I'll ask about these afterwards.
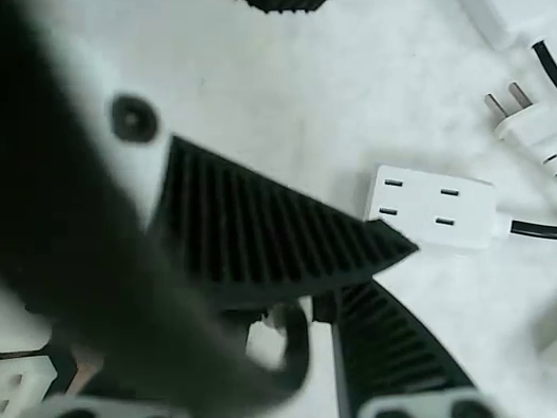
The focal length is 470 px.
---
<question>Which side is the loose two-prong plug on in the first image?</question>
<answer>right</answer>
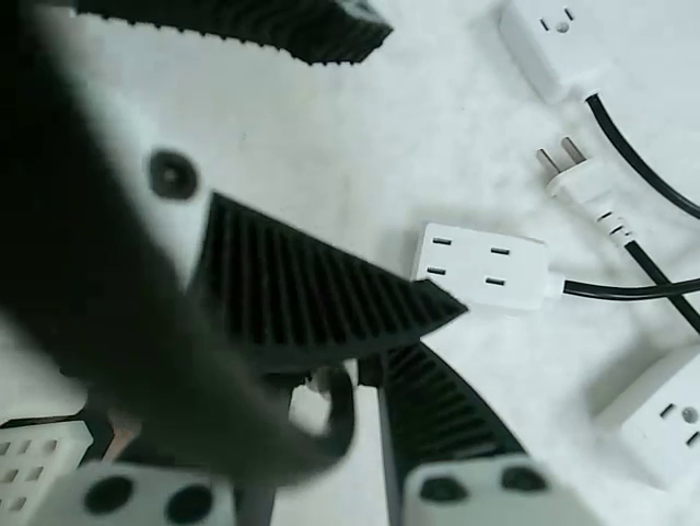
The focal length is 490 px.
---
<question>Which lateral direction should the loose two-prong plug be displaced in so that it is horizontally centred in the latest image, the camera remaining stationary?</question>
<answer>left</answer>
